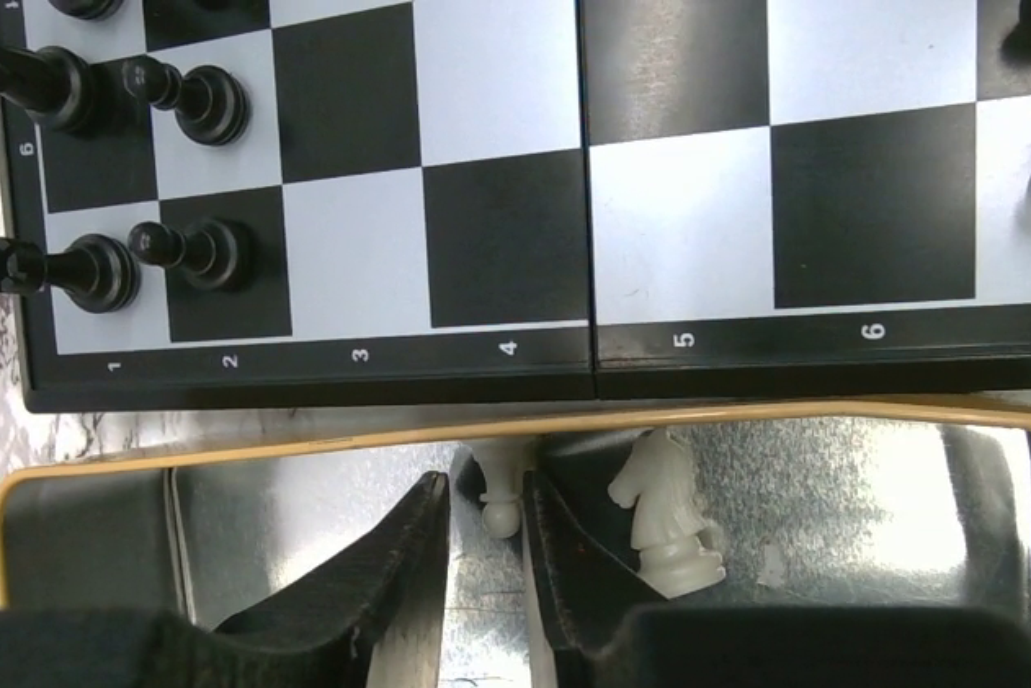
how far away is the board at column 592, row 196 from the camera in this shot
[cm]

Approx. 13.0 cm.

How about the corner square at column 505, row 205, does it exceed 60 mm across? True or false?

False.

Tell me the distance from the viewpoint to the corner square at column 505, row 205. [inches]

Approx. 5.3 in.

